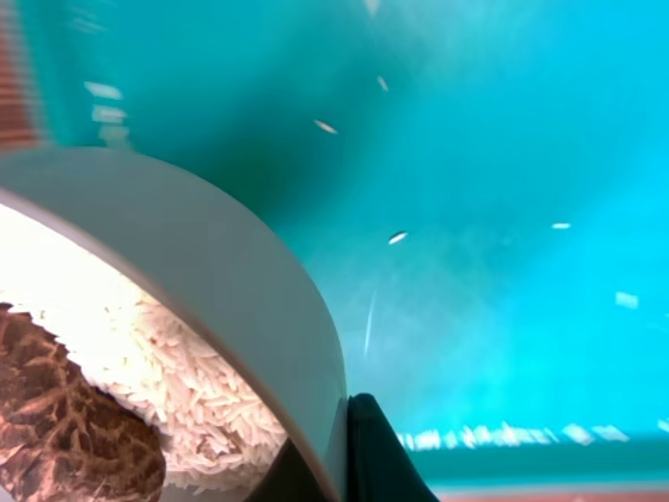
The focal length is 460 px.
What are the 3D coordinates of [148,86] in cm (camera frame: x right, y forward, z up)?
(-6.6, 16.2, 5.8)

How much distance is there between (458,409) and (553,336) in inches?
2.07

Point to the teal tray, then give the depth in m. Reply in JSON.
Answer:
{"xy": [568, 138], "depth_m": 0.157}

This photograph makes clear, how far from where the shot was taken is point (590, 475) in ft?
0.680

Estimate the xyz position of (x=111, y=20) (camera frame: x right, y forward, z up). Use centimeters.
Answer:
(-7.5, 15.5, 7.8)

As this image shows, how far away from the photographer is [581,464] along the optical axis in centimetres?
20.6

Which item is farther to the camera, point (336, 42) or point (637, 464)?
point (637, 464)

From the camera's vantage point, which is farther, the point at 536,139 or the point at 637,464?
the point at 637,464

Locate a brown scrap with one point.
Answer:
[20, 405]

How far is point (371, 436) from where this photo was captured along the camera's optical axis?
0.072 metres

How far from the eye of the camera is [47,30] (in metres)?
0.155

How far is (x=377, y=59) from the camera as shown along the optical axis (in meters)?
0.152

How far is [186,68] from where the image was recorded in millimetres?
159

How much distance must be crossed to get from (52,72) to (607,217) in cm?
20.6

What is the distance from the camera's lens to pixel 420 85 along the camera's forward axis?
154mm

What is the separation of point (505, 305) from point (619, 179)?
0.204 feet

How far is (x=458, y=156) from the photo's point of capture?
6.38 inches

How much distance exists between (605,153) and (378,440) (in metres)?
0.139

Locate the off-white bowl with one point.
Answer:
(189, 251)
